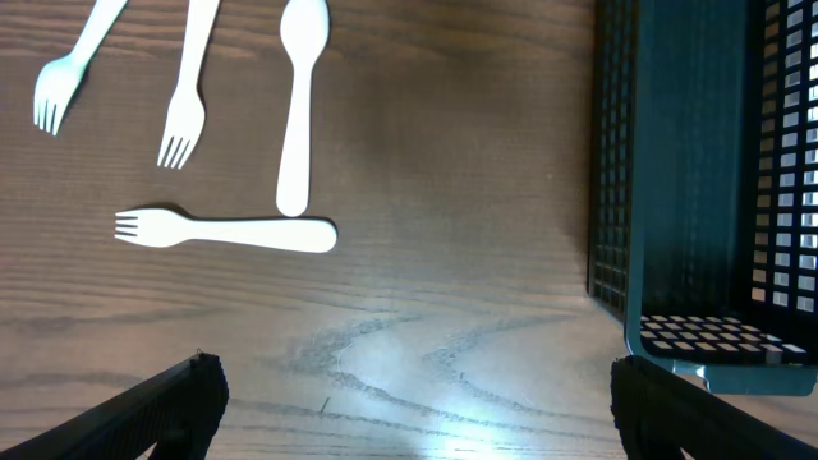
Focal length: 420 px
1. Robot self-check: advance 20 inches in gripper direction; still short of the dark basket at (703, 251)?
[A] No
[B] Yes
A
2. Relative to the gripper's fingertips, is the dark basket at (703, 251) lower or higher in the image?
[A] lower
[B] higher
B
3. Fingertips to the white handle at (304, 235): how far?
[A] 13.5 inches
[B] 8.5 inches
B
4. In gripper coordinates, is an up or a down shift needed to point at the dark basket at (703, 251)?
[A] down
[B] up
A
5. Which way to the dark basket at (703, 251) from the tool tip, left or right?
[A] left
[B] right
B
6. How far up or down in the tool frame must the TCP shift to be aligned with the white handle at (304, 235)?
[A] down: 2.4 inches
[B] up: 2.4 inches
A
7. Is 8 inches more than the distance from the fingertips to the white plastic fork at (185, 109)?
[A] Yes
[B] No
B
